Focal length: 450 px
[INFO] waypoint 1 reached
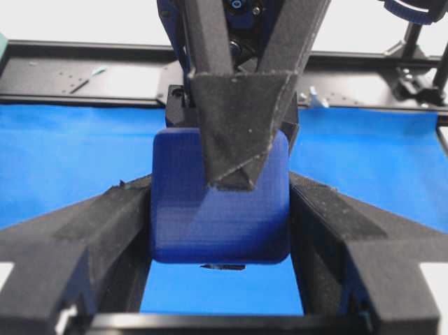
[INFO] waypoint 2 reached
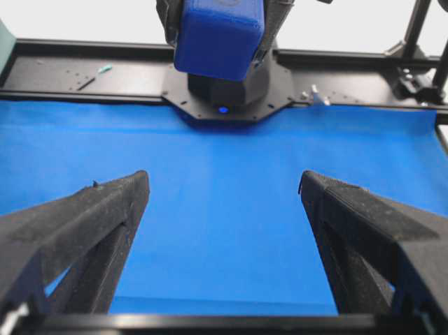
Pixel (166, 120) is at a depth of 25.9 inches.
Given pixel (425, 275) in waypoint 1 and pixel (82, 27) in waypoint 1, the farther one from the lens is pixel (82, 27) in waypoint 1.
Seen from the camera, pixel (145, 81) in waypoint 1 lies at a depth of 29.3 inches.
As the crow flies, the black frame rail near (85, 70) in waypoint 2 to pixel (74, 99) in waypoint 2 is 4.6 inches.
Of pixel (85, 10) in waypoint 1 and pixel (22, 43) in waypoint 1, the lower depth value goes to pixel (22, 43) in waypoint 1.
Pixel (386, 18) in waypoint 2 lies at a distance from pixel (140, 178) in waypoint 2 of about 37.6 inches.
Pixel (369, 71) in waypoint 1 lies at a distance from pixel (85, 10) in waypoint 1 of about 23.3 inches.
